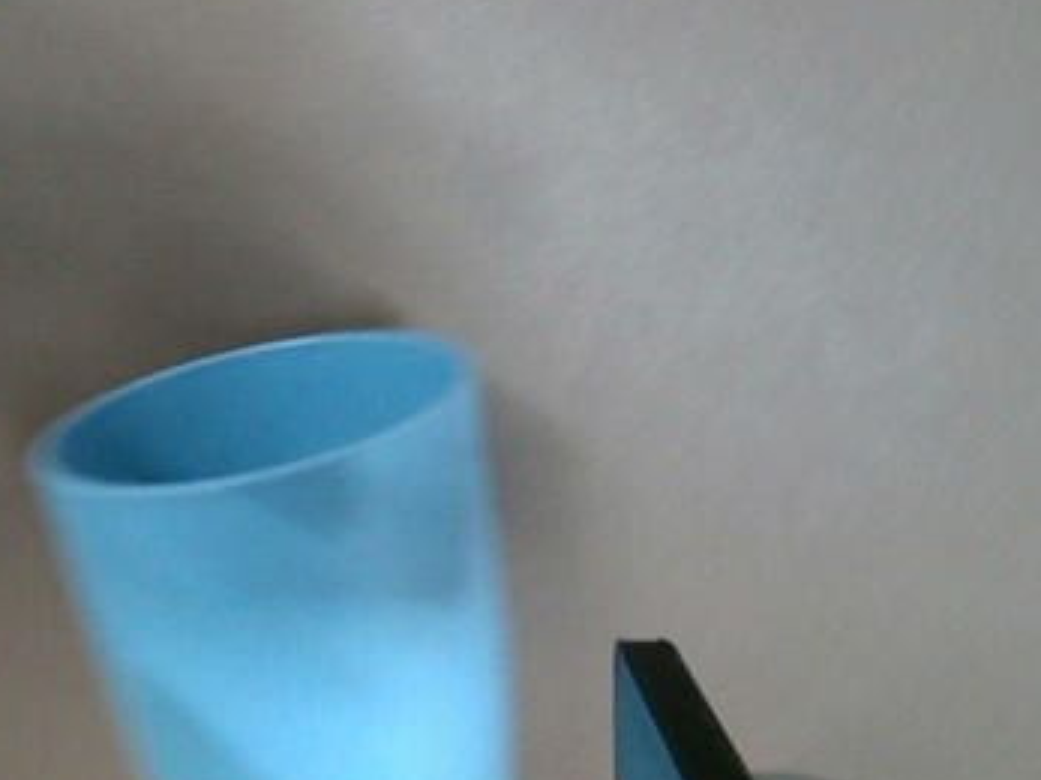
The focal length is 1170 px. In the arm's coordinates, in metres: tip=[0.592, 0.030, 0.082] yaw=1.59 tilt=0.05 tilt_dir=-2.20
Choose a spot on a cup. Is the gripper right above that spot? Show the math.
Cup: pixel (274, 517)
Spot straight below the gripper: (282, 644)
Error right in the picture ~ -0.001 m
Error up in the picture ~ 0.020 m
Picture right, in the arm's axes = (cos(yaw), sin(yaw)) = (cos(1.59), sin(1.59)) = (-0.019, 1.000)
Picture up, in the arm's axes = (-sin(yaw), cos(yaw)) = (-1.000, -0.019)
Move = error right * picture right + error up * picture up = -0.001 * (-0.019, 1.000) + 0.020 * (-1.000, -0.019) = (-0.020, -0.001) m
Goal = tip + move = (0.592, 0.030) + (-0.020, -0.001) = (0.572, 0.029) m
Distance to move = sqrt((-0.020)**2 + (-0.001)**2) = 0.02002 m
Lined up (within 0.02 m)? 0.02002 >= 0.02, so no
